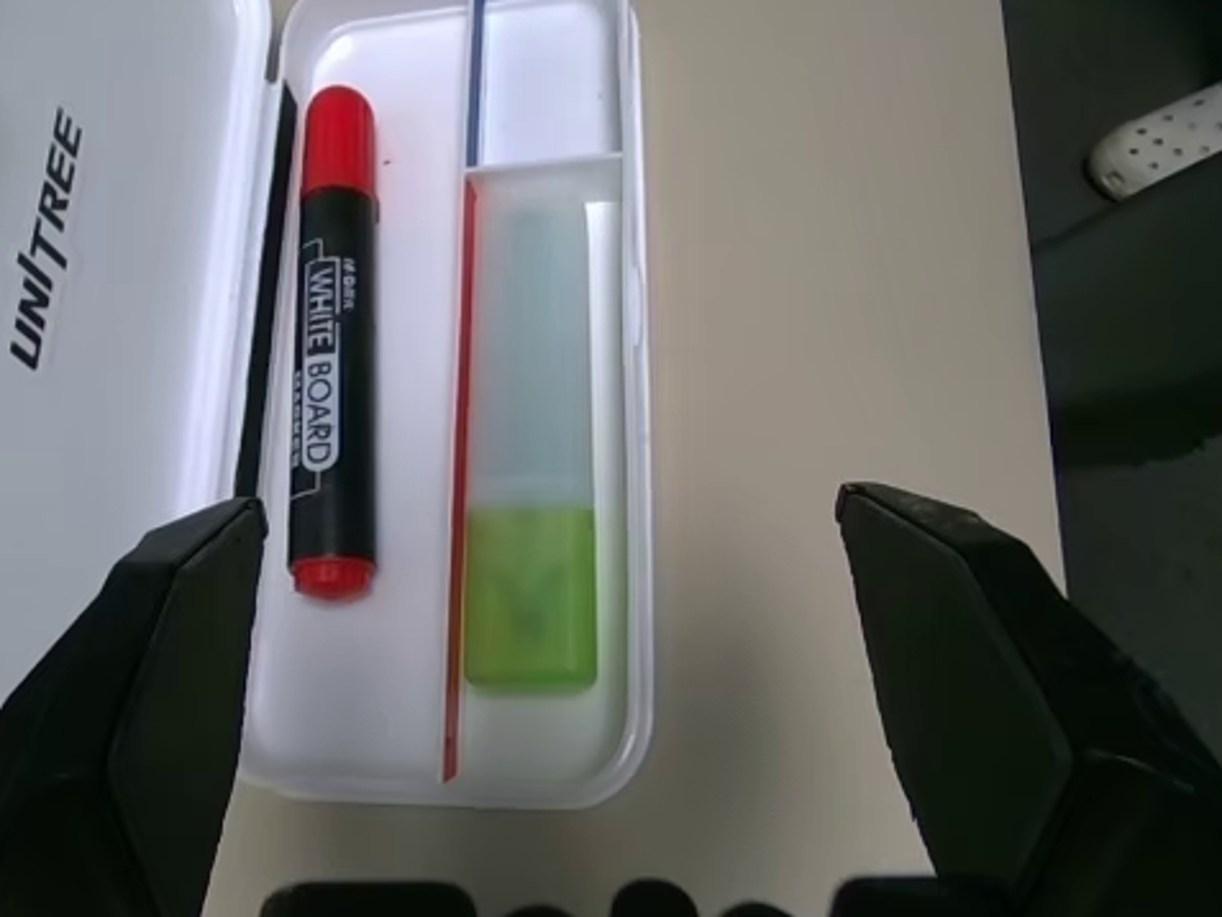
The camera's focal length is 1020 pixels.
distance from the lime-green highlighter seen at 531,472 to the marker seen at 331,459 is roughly 4.1 cm
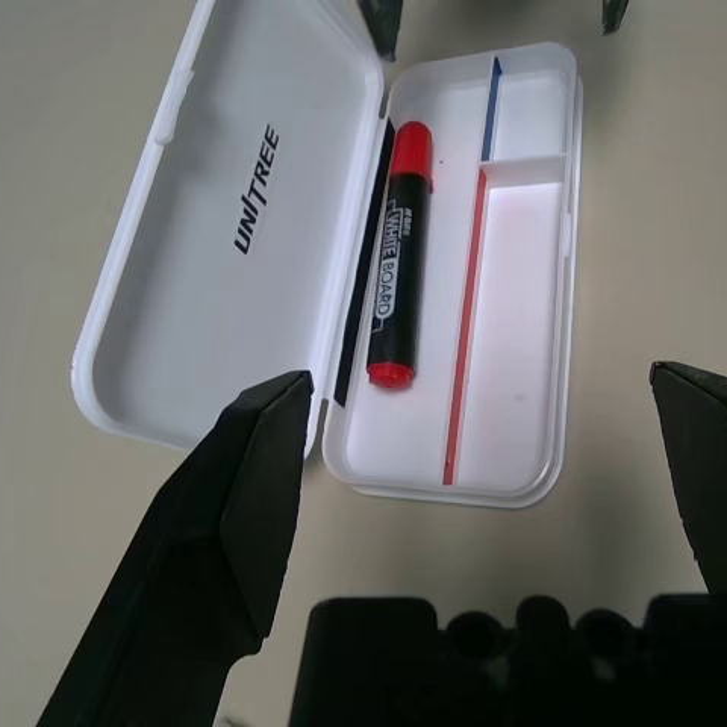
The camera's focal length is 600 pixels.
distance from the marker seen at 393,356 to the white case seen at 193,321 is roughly 7.0 cm
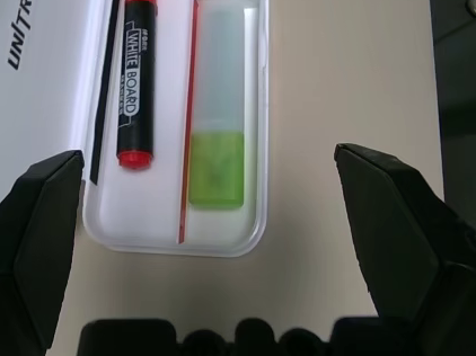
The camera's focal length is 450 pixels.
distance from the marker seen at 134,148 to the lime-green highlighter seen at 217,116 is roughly 4.3 cm
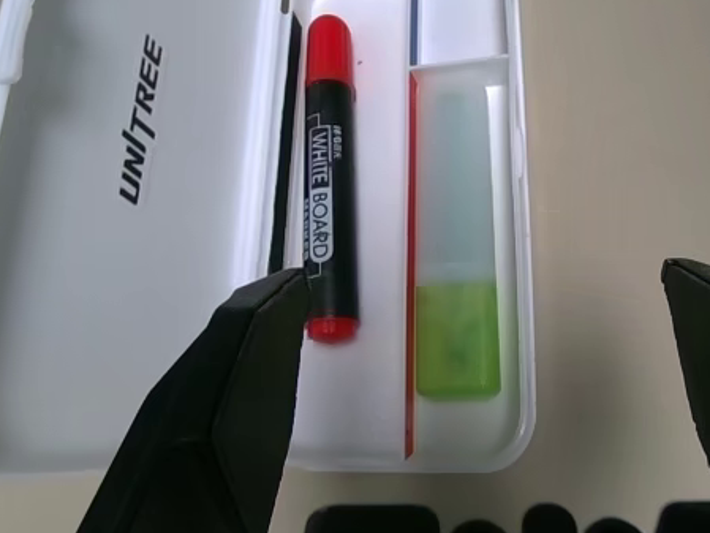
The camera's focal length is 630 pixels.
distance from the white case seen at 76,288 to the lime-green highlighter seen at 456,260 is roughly 10.6 cm
